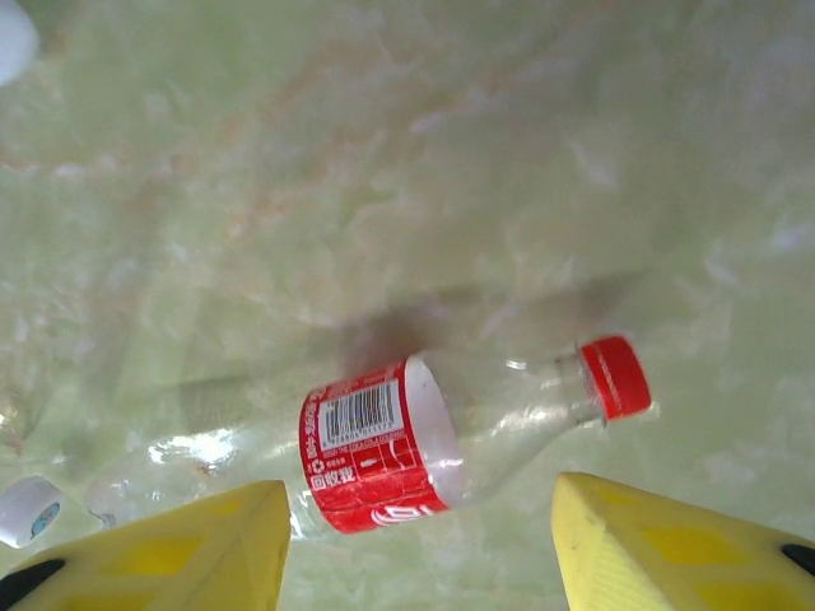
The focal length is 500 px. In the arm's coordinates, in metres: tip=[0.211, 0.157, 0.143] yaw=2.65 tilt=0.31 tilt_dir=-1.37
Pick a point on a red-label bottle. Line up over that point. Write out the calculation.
Red-label bottle: at (376, 448)
Spot straight below the gripper: (477, 328)
Offset right in the image ≈ -0.032 m
Offset up in the image ≈ -0.031 m
Image right, in the arm's axes = (cos(yaw), sin(yaw)) = (cos(2.65), sin(2.65)) = (-0.882, 0.472)
Image up, in the arm's axes = (-sin(yaw), cos(yaw)) = (-0.472, -0.882)
Move = offset right * image right + offset up * image up = -0.032 * (-0.882, 0.472) + (-0.031) * (-0.472, -0.882) = (0.043, 0.012) m
Goal = tip + move = (0.211, 0.157) + (0.043, 0.012) = (0.254, 0.169) m
Distance to move = sqrt(0.043^2 + 0.012^2) = 0.045 m
Lined up before the move (within 0.02 m)? 0.045 >= 0.02, so no
